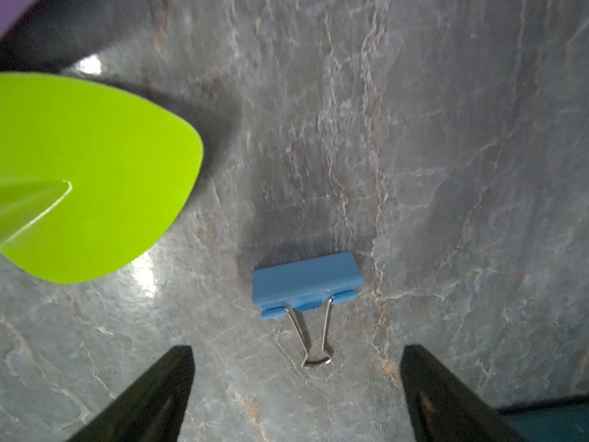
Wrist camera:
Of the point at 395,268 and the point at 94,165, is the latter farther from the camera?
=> Nope
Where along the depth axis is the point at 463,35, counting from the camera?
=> Roughly 93 mm
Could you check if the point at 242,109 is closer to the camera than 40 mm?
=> Nope
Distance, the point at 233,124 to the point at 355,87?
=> Roughly 49 mm
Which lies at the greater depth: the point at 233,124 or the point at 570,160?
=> The point at 570,160
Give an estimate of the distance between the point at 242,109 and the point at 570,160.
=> Roughly 158 mm
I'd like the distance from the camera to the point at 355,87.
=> Roughly 95 mm
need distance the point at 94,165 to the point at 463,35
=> Roughly 142 mm
